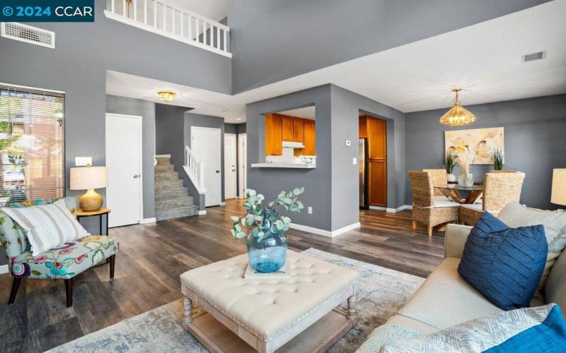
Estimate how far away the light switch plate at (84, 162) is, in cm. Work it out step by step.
Edge pixels: (74, 161), (92, 161)
Real size: about 22.3 cm
Size in pixels = 92 - 74 = 18 px
Focal length: about 280 px
Depth = focal length * real size / size in pixels = 280 * 22.3 / 18 = 346.9 cm
